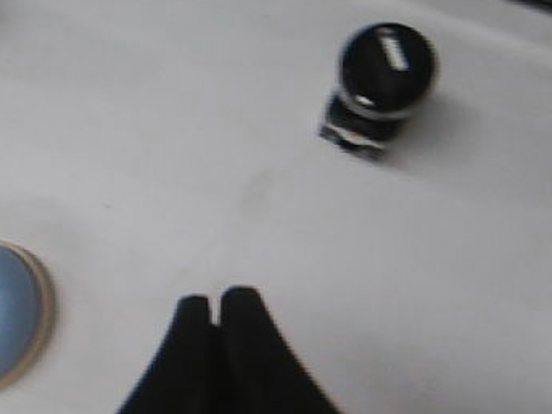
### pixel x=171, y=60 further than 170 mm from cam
Yep.

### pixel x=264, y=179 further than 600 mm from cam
Nope.

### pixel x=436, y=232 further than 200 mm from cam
Yep.

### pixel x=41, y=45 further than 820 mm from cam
Nope.

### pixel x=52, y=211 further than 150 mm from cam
Yep.

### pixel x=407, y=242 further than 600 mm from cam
Nope.

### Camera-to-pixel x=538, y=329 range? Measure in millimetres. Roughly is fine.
338 mm.

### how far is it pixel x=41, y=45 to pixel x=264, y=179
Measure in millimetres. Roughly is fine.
118 mm.

